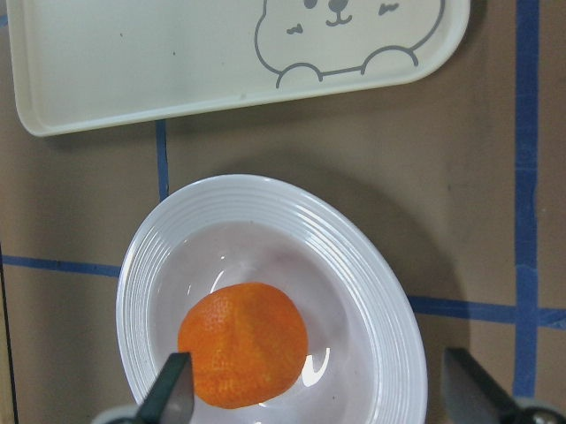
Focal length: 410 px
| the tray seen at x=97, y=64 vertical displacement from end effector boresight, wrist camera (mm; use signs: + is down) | -158 |
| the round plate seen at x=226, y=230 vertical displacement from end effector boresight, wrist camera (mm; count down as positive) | -34 |
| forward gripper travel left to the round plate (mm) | 109 |
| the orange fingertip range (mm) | 72 |
